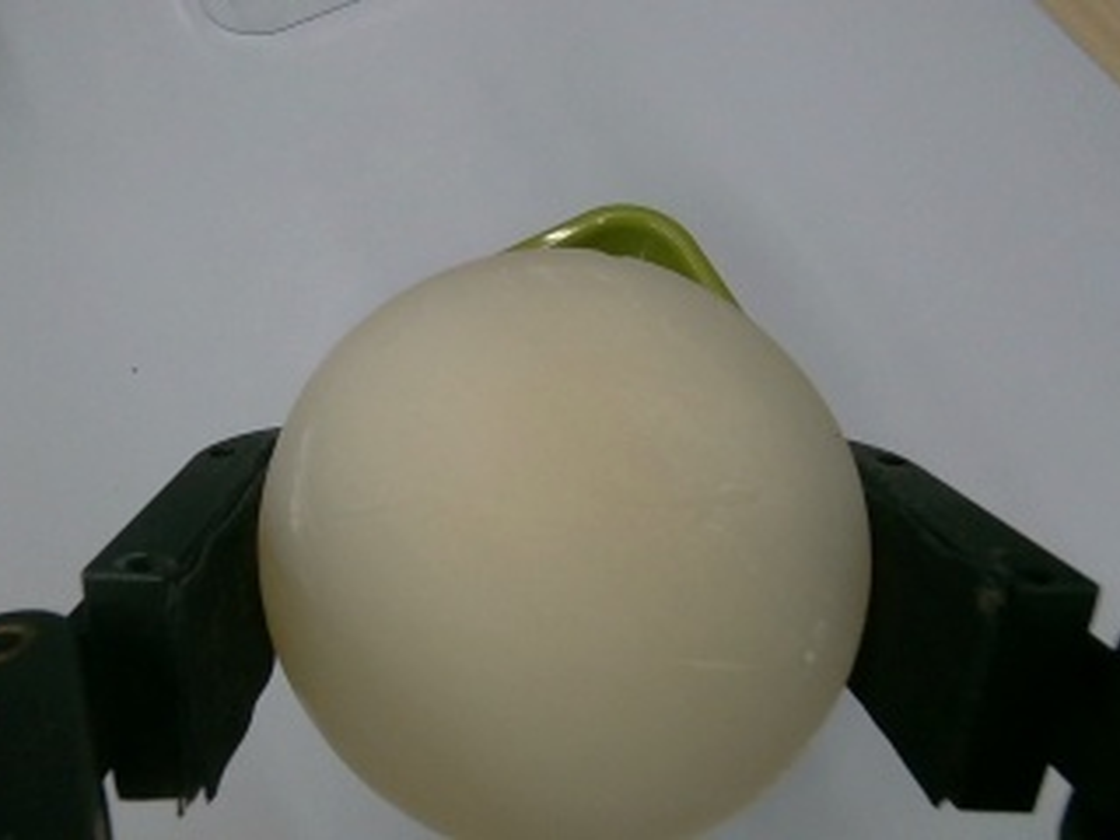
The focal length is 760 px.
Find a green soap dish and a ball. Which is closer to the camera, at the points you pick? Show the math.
Green soap dish: at (621, 229), depth ≈ 20.3 cm
Ball: at (565, 551), depth ≈ 6.8 cm
Comparison: 6.8 < 20.3
Closer: ball
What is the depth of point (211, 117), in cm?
26.2
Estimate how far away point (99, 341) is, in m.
0.237
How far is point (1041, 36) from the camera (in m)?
0.258
